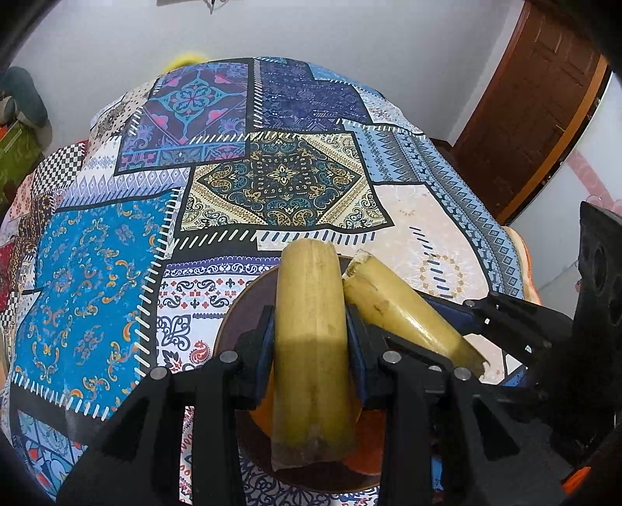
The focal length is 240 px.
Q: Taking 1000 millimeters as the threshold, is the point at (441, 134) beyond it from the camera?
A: yes
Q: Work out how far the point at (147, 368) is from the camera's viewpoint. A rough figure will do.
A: approximately 128 millimeters
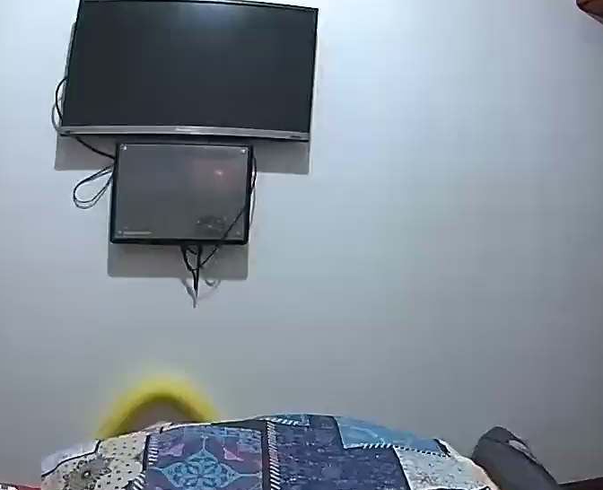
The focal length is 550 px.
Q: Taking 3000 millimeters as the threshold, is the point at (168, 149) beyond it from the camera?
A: no
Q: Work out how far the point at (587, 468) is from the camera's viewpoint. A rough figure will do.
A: approximately 1927 millimeters
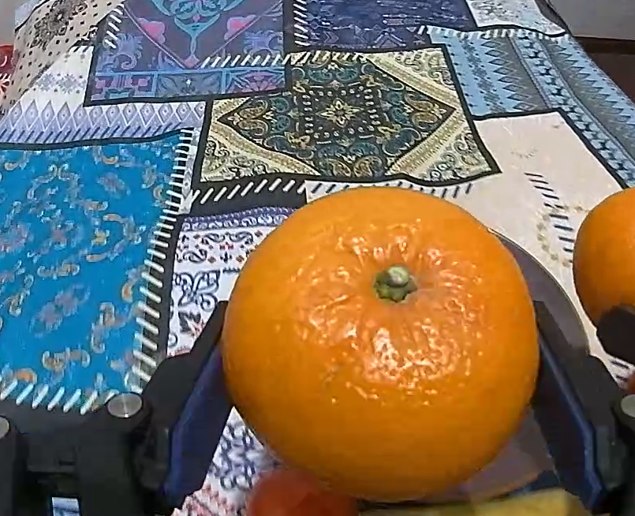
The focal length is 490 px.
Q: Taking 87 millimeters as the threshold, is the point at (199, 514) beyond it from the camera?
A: yes
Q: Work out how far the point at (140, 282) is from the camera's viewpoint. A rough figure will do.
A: approximately 278 millimeters
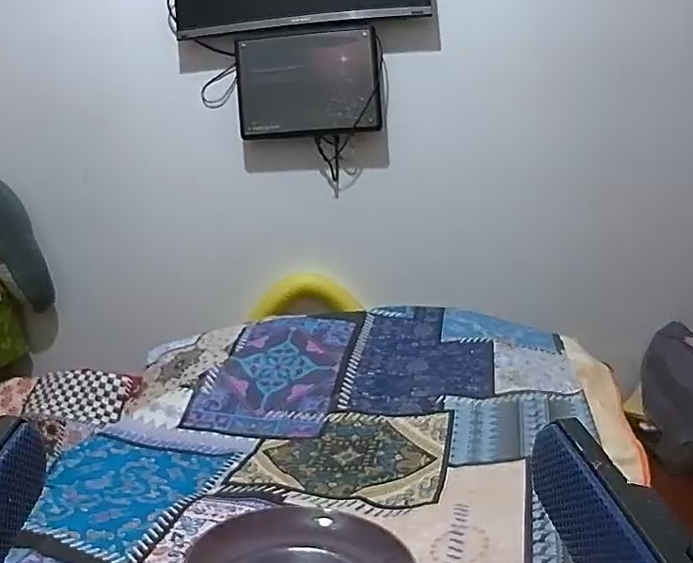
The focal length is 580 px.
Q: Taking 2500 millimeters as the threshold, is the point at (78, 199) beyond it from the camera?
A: no
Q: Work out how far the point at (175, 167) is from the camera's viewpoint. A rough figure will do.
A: approximately 1672 millimeters
